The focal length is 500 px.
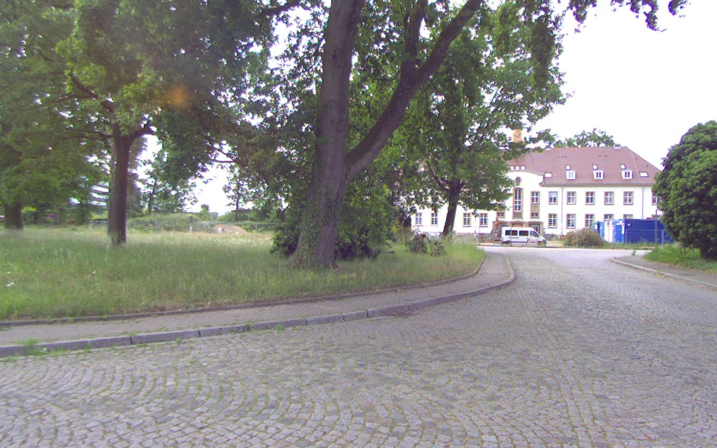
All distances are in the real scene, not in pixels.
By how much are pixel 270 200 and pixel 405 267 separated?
536 cm

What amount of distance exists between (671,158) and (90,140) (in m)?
29.6

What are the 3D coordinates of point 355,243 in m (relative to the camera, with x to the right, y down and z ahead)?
(-0.16, 0.80, 21.60)

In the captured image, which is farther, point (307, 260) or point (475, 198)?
point (475, 198)

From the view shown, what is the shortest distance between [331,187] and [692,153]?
19.3 m

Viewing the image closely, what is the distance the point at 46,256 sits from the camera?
15.2m

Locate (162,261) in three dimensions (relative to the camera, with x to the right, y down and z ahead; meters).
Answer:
(-5.51, 1.00, 13.99)

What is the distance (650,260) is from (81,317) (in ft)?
89.2

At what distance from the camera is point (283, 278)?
474 inches

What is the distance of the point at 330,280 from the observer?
1232 cm

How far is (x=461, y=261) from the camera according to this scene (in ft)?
64.5

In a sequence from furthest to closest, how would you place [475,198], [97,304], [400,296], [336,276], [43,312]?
1. [475,198]
2. [336,276]
3. [400,296]
4. [97,304]
5. [43,312]

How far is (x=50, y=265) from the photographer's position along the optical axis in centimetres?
1311

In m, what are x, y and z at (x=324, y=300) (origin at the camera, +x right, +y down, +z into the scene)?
(-0.73, 1.55, 10.49)

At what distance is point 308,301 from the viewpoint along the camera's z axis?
1030 centimetres

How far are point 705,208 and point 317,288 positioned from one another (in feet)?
65.7

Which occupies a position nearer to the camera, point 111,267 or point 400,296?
point 400,296

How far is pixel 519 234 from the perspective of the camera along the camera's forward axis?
203 ft

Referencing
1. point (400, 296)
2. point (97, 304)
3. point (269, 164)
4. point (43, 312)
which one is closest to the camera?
point (43, 312)

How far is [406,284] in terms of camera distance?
1321 cm

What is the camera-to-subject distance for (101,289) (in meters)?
9.33

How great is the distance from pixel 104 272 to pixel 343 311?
6.38 metres
